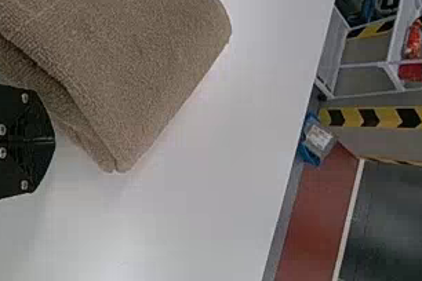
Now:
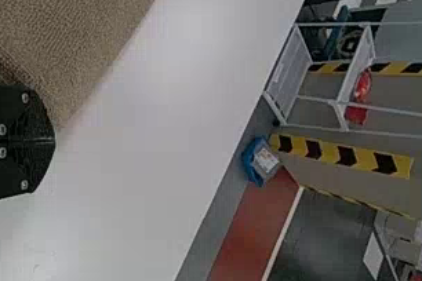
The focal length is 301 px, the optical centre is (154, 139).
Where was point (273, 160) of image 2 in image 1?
[326, 136]
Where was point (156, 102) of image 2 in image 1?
[233, 88]
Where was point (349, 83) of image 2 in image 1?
[398, 40]
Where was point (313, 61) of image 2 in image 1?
[351, 27]
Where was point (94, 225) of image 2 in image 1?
[201, 203]
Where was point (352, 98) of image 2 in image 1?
[404, 55]
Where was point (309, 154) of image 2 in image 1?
[365, 124]
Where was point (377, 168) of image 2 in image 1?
out of view
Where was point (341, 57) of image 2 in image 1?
[382, 15]
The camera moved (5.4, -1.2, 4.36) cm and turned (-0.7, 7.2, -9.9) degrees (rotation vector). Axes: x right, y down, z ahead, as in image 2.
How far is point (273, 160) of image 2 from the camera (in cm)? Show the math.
Same point in image 1: (326, 136)
Lens distortion: small
Without the rotation = (326, 136) rotated by (0.7, -7.2, 9.9) degrees = (277, 157)
Parallax in x = 277 - 273 = 4 px, too small to triangulate
Estimated depth ≈ 192.6 cm
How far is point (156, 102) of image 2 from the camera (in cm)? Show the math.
Same point in image 1: (233, 88)
Lens distortion: small
Without the rotation = (233, 88) rotated by (0.7, -7.2, 9.9) degrees = (202, 96)
Parallax in x = 202 - 156 = 46 px
Pixels from centre = 202 - 154 = 48 px
Depth = (focal length · move right - pixels from centre · move ahead) / parallax = (301 · 5.4 - 48 · 4.36) / 46 = (1625.4 - 209.28) / 46 = 1416.12 / 46 = 30.8 cm
